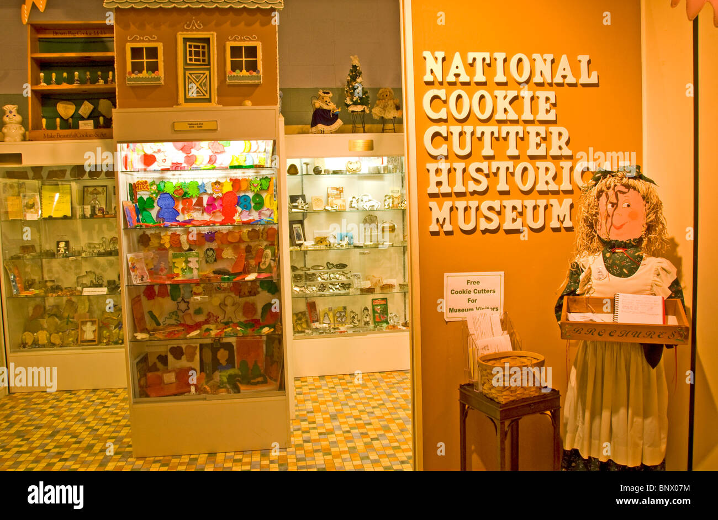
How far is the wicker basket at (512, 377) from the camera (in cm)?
235.7
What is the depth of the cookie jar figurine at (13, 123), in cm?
500.0
